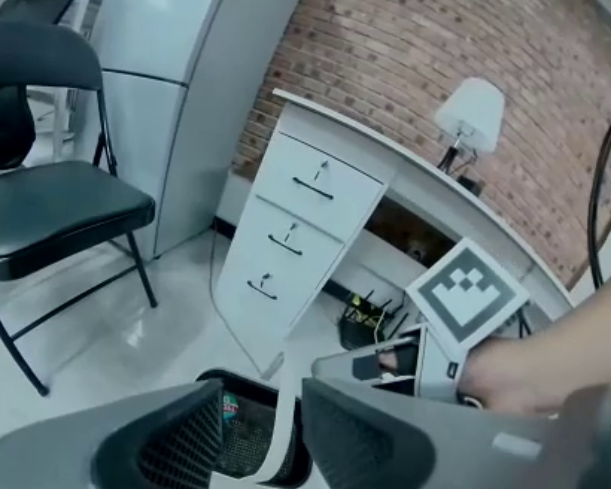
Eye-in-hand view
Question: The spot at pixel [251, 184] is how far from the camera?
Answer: 116.4 cm

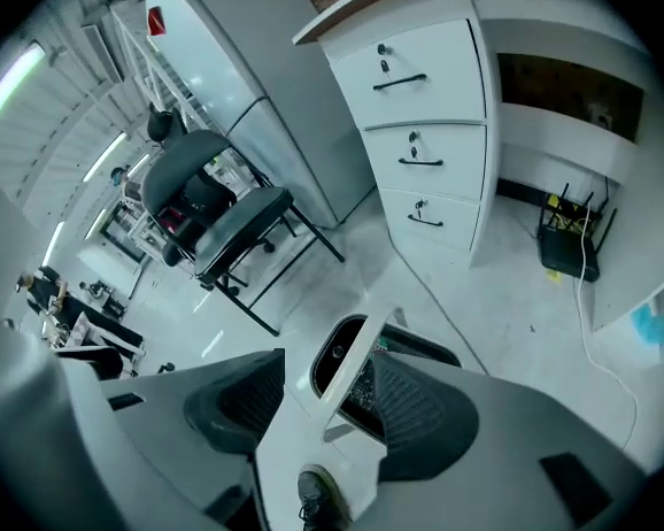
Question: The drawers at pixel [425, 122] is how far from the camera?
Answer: 27.7 cm

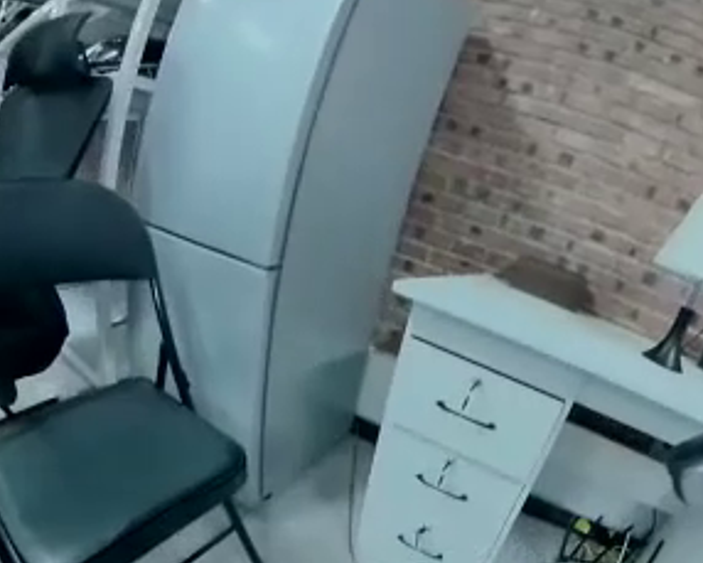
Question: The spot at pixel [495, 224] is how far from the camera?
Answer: 109.3 cm

